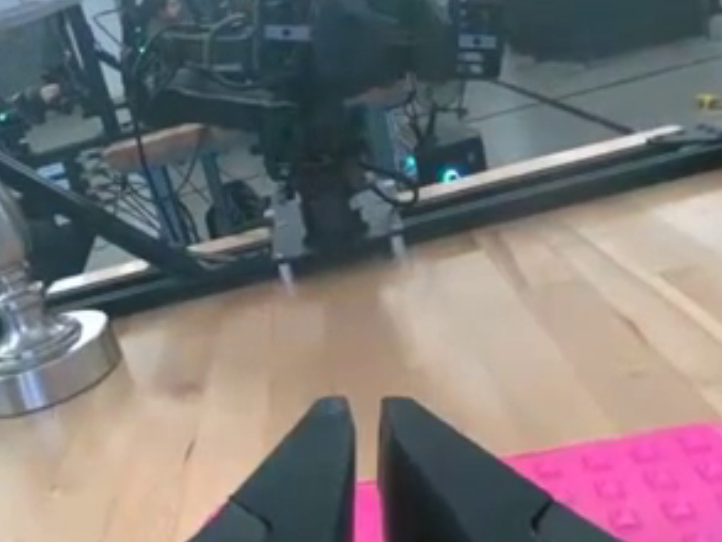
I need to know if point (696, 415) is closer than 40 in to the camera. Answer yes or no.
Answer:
yes
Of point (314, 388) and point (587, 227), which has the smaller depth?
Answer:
point (314, 388)
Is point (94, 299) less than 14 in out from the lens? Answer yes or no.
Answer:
no
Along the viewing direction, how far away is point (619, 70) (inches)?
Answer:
186.0 in
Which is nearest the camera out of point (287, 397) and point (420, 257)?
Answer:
point (287, 397)
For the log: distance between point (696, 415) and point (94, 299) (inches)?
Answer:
20.9 in
